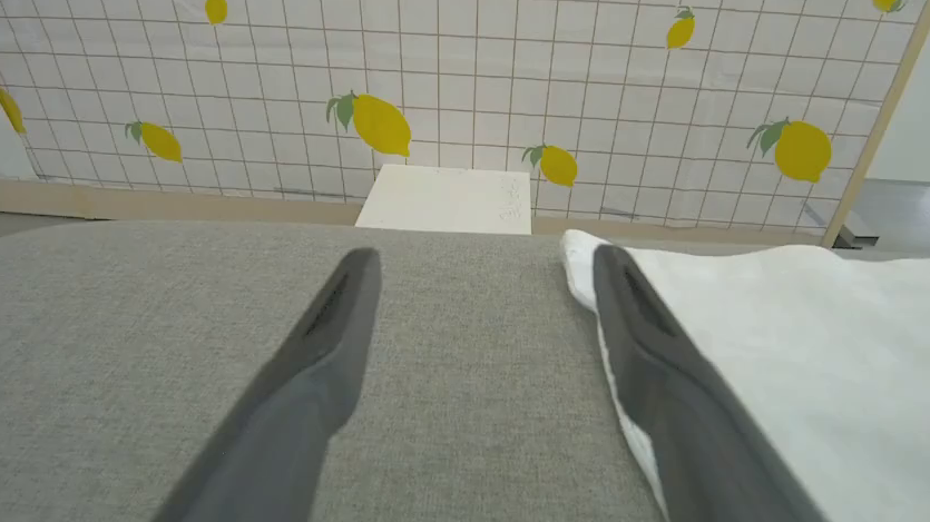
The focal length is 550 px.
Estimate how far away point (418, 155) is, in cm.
81.7
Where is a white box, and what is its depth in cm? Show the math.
Pixel: (444, 199)
Edges: (369, 195), (530, 205)
Size in the image = sqrt((530 - 369)^2 + (205 - 195)^2) = 161 px
Physical size ≈ 22.0 cm
Distance from the camera = focal length * physical size / size in the image = 550 * 22.0 / 161 = 75.2 cm
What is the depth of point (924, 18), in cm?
65.4
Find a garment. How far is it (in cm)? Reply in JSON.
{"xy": [923, 402], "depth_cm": 19.6}
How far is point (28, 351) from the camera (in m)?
0.224
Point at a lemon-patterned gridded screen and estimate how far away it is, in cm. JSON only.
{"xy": [423, 13], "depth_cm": 70.1}
